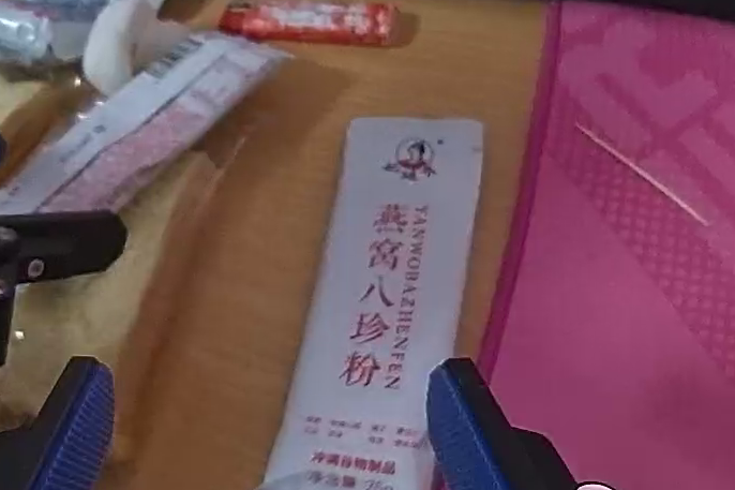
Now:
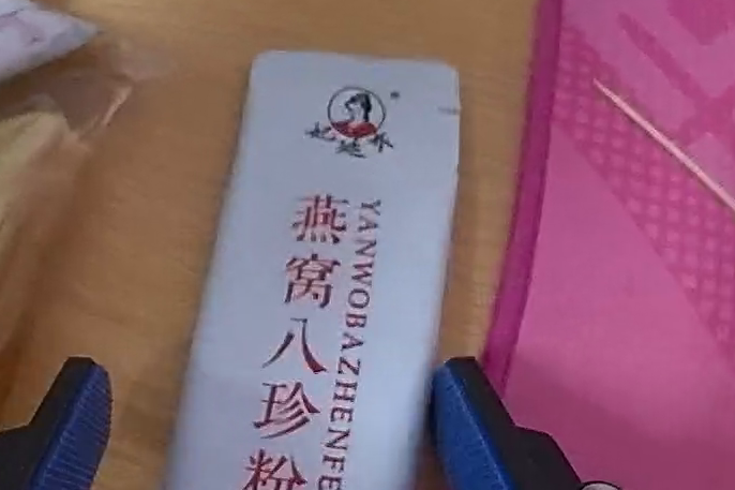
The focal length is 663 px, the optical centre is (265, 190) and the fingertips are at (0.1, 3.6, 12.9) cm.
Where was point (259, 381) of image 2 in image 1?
[353, 312]
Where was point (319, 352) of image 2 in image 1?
[390, 294]
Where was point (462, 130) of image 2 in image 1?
[484, 162]
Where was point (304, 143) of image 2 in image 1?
[381, 174]
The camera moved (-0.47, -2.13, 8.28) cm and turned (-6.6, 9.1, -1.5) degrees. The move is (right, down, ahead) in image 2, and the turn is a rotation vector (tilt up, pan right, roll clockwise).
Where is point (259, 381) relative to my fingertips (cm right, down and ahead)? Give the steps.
Match in image 1: (353, 312)
Lens distortion: small
Corrected for the turn = (353, 312) rotated by (6.6, -9.1, 1.5) degrees = (244, 234)
Disparity in y = 234 − 381 = -147 px
Pixels from centre = 234 − 190 = 44 px
Depth = (focal length × move down − pixels from centre × move ahead) ÷ disparity = (663 × (-2.13) − 44 × 8.28) ÷ (-147) = (-1412.19 − 364.32) ÷ (-147) = -1776.51 ÷ (-147) = 12.1 cm
Right of the camera = (x − centre x) × depth ÷ focal length = (259 − 265) × 12.1 ÷ 663 = -0.1 cm
Down from the camera = (y − centre y) × depth ÷ focal length = (381 − 190) × 12.1 ÷ 663 = 3.5 cm
Offset = (right, down, depth) − fingertips = (-0.1, 3.5, 12.1) − (0.1, 3.6, 12.9) = (-0.2, -0.1, -0.8) cm
Would the fingertips close on that exact spot? yes
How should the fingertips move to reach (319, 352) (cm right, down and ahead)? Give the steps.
Match in image 1: (390, 294)
Lens distortion: small
Corrected for the turn = (390, 294) rotated by (6.6, -9.1, 1.5) degrees = (281, 217)
Disparity in y = 217 − 352 = -135 px
Pixels from centre = 217 − 190 = 27 px
Depth = (focal length × move down − pixels from centre × move ahead) ÷ disparity = (663 × (-2.13) − 27 × 8.28) ÷ (-135) = (-1412.19 − 223.56) ÷ (-135) = -1635.75 ÷ (-135) = 12.1 cm
Right of the camera = (x − centre x) × depth ÷ focal length = (319 − 265) × 12.1 ÷ 663 = 1.0 cm
Down from the camera = (y − centre y) × depth ÷ focal length = (352 − 190) × 12.1 ÷ 663 = 3.0 cm
Offset = (right, down, depth) − fingertips = (1.0, 3.0, 12.1) − (0.1, 3.6, 12.9) = (0.9, -0.6, -0.8) cm
Would the fingertips close on that exact spot? yes
